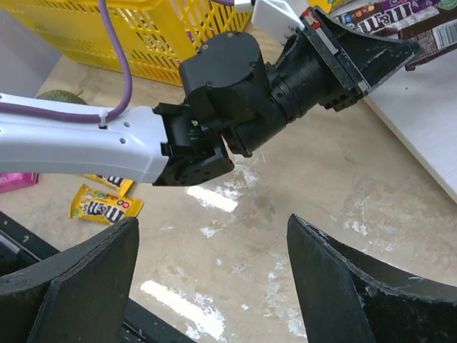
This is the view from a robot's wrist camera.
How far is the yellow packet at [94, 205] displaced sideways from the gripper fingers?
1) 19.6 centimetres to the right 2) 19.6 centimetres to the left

2

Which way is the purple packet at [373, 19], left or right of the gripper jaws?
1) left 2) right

2

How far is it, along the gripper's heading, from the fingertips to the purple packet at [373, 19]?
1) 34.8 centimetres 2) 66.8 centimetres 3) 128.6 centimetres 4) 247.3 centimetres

1

